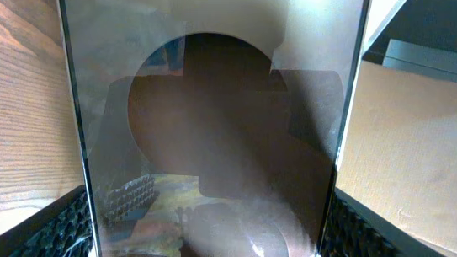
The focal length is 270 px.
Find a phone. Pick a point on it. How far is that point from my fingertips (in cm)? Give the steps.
Where the fingertips would meet: at (207, 202), depth: about 9.5 cm
Phone: at (212, 38), depth: about 7.3 cm
Forward = object depth - fingertip depth = 7.3 - 9.5 = -2.2 cm
Right of the fingertips: about 0.2 cm
Down from the fingertips: about -5.2 cm
Total distance = sqrt(forward^2 + right^2 + down^2) = sqrt((-2.2)^2 + 0.2^2 + (-5.2)^2) = 5.6 cm
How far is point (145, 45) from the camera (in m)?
0.074
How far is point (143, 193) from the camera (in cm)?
8.8
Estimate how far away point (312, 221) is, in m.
0.089
